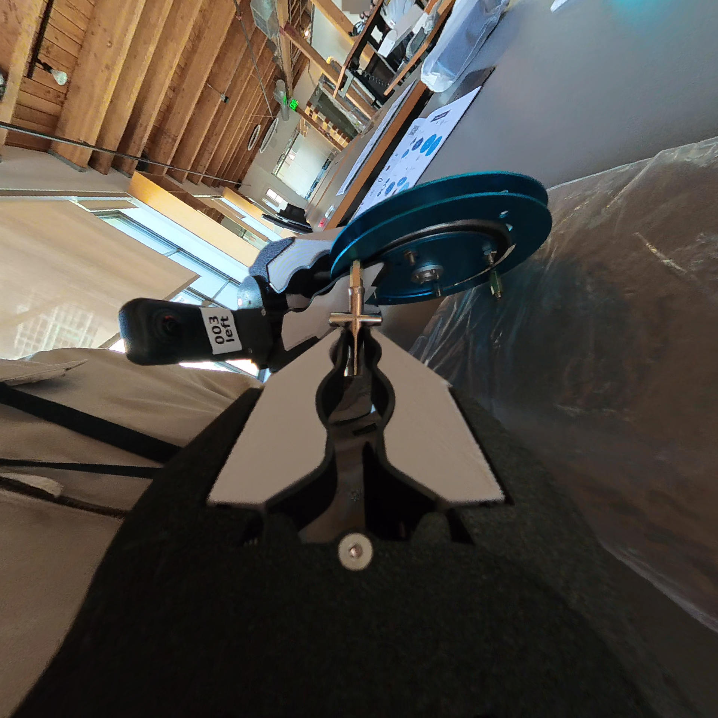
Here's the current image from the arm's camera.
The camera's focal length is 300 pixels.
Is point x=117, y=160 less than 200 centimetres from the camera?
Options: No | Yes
No
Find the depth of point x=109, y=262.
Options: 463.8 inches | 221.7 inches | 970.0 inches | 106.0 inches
106.0 inches
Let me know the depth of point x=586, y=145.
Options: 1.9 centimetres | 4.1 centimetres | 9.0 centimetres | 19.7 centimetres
19.7 centimetres
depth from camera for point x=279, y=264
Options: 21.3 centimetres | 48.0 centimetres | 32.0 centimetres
21.3 centimetres
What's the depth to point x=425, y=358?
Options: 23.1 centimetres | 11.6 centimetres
23.1 centimetres
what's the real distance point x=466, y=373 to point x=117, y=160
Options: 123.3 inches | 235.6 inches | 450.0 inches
235.6 inches
